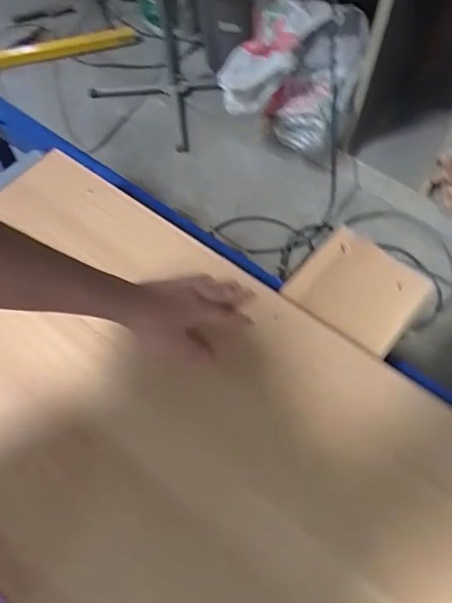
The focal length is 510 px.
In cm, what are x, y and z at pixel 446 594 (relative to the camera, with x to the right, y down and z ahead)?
(20.9, 27.6, 49.0)

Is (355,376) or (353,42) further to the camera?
(353,42)

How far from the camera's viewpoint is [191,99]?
1.73 meters

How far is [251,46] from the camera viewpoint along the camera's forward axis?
4.349 feet

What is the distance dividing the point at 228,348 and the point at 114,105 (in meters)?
1.45

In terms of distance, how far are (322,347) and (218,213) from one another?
3.624 feet

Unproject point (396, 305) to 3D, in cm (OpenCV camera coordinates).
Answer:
(23.7, 0.5, 70.4)

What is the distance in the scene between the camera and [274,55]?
4.096 feet

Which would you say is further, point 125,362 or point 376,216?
point 376,216

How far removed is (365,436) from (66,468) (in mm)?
321

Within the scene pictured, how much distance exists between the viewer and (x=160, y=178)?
173.9 centimetres

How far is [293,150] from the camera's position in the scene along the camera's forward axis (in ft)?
4.94

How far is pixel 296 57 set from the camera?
117.8cm

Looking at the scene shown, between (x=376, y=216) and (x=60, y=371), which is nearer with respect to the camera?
(x=60, y=371)

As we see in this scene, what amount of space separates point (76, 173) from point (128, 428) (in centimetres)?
37.4

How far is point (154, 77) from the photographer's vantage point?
5.759 ft

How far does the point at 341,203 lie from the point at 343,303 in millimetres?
876

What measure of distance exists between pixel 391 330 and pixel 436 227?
3.195 feet

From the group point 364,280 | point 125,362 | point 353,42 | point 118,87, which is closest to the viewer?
point 125,362

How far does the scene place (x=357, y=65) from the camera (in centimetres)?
125.5

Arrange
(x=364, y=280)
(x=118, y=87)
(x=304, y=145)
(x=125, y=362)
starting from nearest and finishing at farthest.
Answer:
(x=125, y=362)
(x=364, y=280)
(x=304, y=145)
(x=118, y=87)

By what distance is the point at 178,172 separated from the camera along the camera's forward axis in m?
1.68

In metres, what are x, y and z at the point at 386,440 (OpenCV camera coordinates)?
(0.172, 0.148, 0.548)
